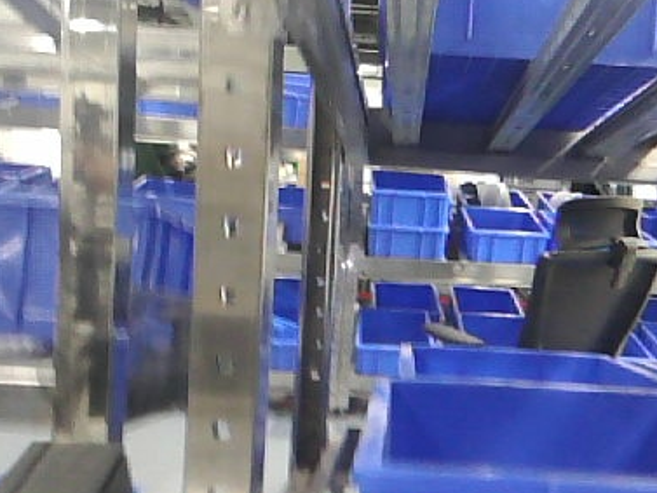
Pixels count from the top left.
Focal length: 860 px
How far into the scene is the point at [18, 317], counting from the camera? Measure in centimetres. 96.6
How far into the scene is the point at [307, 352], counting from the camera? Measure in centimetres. 124.1
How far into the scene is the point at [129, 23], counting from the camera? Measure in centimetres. 58.7
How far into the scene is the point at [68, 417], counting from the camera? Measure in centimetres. 61.5
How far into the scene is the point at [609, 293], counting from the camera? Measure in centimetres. 229.6
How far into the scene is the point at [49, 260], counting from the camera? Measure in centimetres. 94.8
